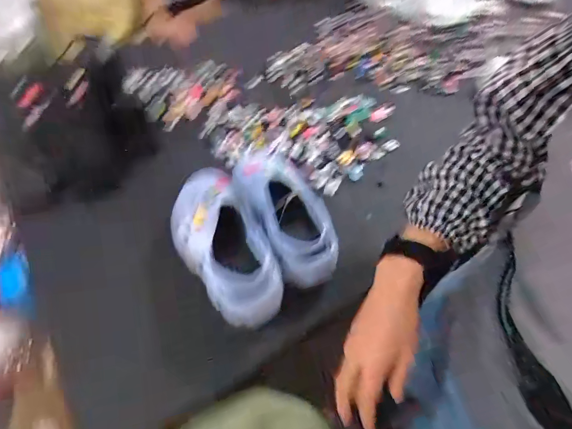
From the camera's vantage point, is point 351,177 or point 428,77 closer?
point 351,177

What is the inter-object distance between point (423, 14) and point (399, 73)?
468mm

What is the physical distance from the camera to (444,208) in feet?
1.246

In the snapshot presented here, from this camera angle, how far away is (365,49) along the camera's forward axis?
102.9cm

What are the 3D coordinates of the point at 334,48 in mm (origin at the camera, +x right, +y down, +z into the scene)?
(134, -456, 1011)

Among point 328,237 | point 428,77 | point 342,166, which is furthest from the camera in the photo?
point 428,77

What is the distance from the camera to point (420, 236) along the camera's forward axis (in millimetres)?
392

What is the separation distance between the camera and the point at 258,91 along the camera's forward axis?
89.5 cm

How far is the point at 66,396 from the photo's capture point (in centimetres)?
53.9

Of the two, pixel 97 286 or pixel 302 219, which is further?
pixel 97 286

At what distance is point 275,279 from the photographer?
1.588 feet

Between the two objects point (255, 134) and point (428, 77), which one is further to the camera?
point (428, 77)

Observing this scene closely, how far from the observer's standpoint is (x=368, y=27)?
1109mm

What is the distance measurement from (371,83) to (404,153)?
0.879 ft

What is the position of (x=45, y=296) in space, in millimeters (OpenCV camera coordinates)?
(-366, 125, 561)

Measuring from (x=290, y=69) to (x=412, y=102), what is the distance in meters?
0.318

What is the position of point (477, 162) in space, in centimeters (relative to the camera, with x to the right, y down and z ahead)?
(19.5, -5.3, 37.6)

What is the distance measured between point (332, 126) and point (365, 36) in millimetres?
442

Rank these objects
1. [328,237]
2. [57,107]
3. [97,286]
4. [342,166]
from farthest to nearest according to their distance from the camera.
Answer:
[57,107] > [342,166] > [97,286] > [328,237]

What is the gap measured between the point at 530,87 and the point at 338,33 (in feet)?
2.886

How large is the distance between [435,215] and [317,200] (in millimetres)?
213

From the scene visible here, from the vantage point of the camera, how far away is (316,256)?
1.754 ft

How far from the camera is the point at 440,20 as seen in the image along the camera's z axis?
1305mm
